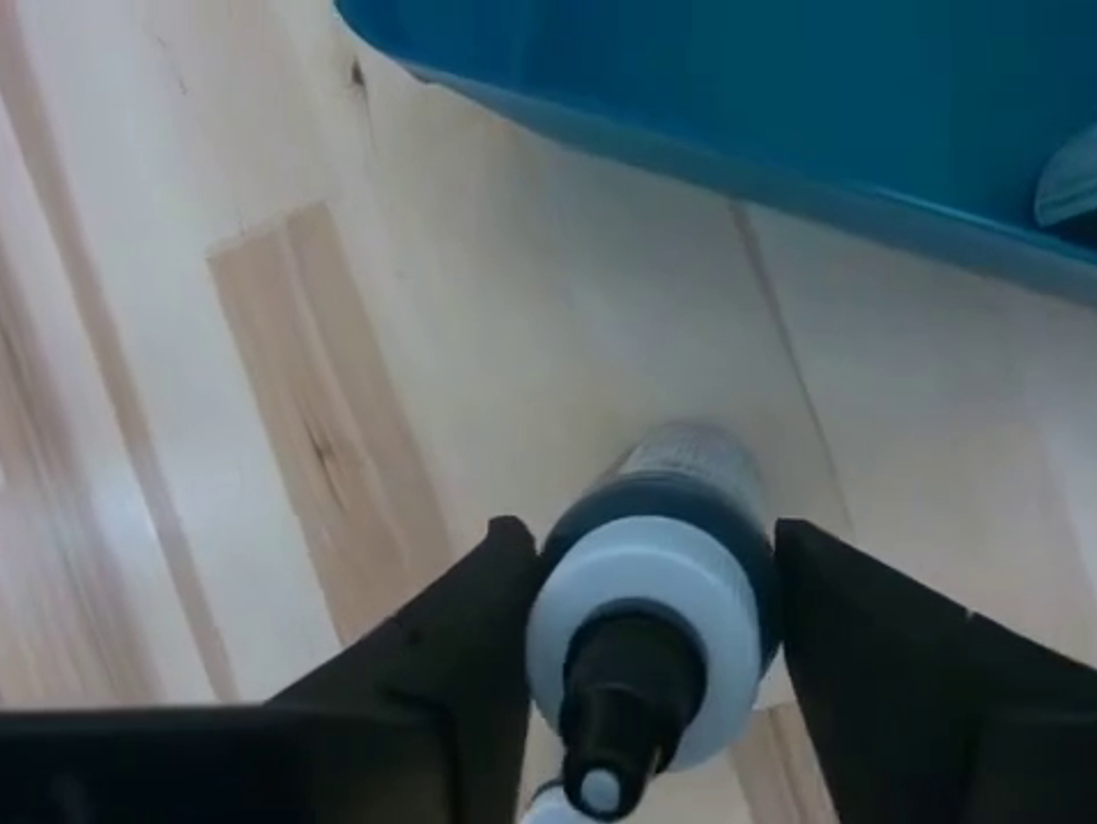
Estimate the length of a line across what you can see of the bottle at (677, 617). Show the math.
Physical span ≈ 3.2 cm
Opposite edges: (527, 641), (779, 601)
Apparent span = √((779 - 527)² + (641 - 601)²) = 255 px
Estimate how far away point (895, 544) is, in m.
0.168
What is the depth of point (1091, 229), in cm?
13.0
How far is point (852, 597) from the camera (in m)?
0.079
